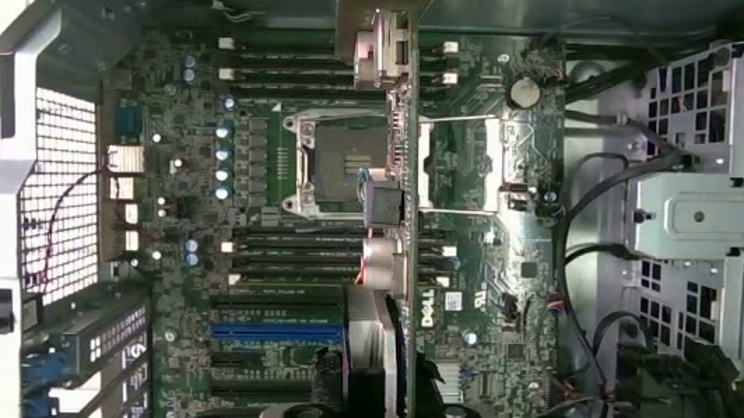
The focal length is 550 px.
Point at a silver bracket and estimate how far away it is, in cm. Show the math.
Position in the image: (697, 217)
Edge pixels: (711, 259), (714, 173)
Size in the image = √((714 - 711)² + (259 - 173)²) = 86 px
Actual size ≈ 4.7 cm
Depth = focal length × actual size / size in the image = 550 × 4.7 / 86 = 30.1 cm
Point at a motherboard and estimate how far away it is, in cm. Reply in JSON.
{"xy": [246, 136], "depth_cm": 37.5}
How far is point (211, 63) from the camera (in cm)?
37.2
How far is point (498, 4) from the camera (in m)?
0.312
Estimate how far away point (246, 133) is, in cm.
37.5
